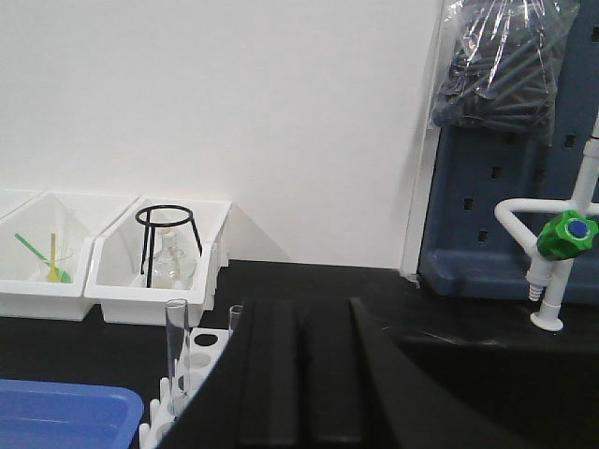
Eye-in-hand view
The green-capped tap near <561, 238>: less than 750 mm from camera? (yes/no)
Yes

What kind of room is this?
Laboratory

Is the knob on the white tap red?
No, the knob on the white tap is green.

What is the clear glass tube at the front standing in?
A white rack

